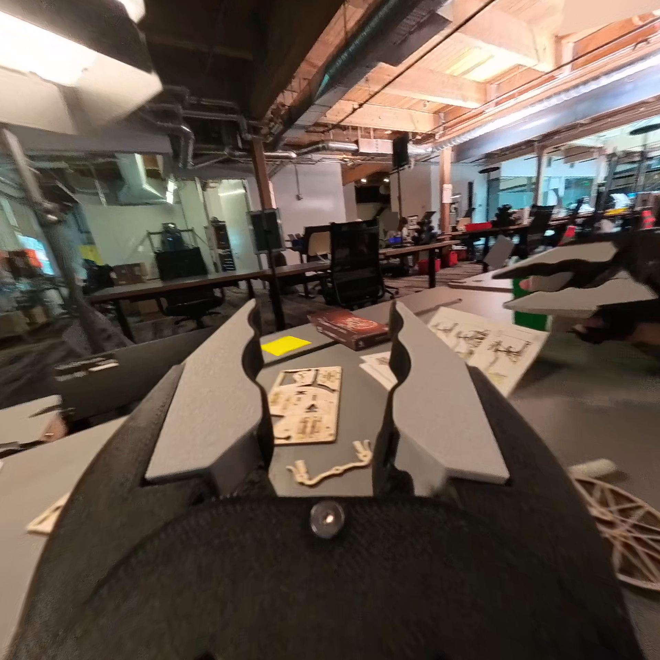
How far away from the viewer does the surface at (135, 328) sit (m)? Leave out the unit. 4.11
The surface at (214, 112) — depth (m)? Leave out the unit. 4.19
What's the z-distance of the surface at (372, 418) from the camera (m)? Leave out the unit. 0.29
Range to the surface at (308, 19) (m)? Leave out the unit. 2.67
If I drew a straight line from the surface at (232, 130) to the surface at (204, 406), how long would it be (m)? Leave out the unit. 5.97
